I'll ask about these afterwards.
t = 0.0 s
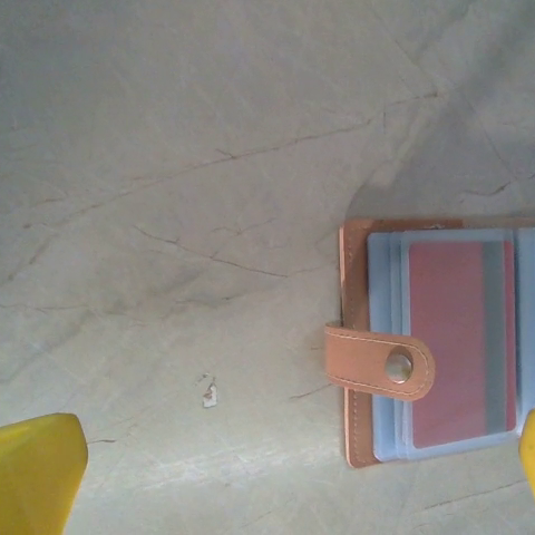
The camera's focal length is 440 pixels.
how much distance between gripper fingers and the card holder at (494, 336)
13.2 centimetres
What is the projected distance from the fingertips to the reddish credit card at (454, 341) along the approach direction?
8.6 centimetres
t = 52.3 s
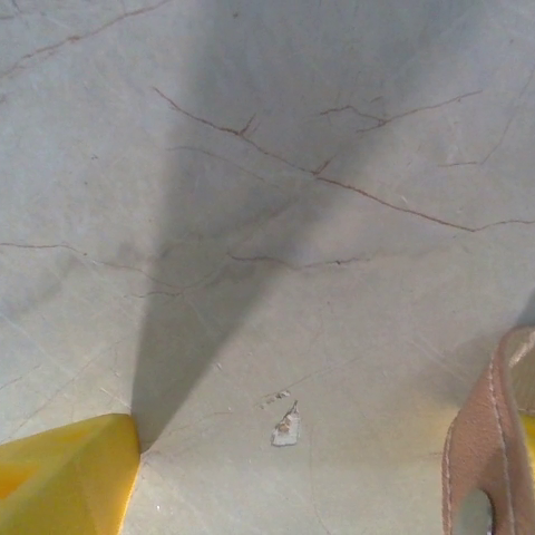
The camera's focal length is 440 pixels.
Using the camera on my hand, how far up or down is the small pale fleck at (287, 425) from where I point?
0.2 centimetres up
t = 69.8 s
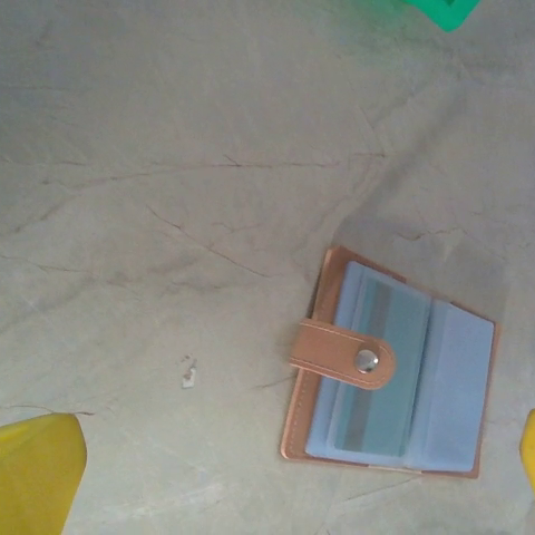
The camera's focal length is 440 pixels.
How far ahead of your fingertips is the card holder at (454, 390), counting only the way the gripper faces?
13.5 centimetres
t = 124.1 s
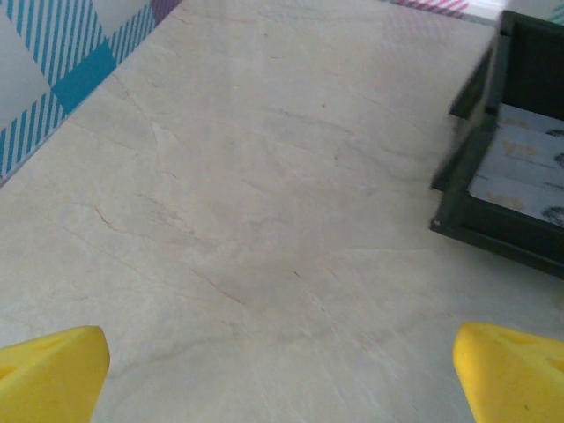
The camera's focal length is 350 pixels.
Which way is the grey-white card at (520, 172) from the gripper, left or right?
right
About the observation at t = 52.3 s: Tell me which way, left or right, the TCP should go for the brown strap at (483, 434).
right
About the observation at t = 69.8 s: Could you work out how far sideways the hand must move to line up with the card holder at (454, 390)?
9.3 centimetres right
